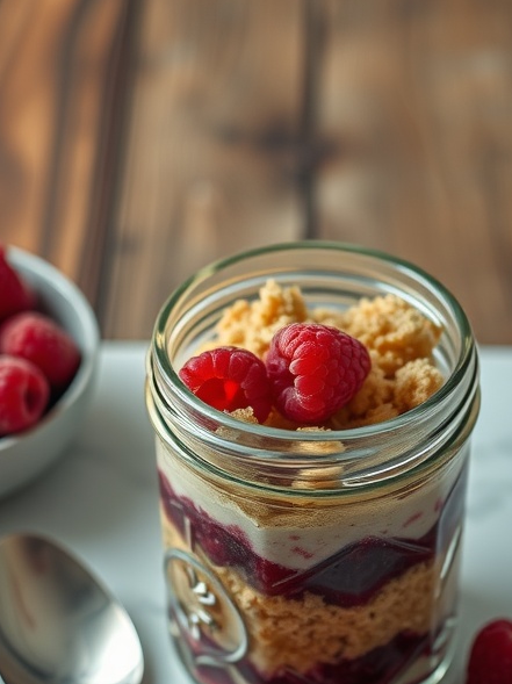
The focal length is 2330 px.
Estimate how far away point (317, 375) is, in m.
0.491
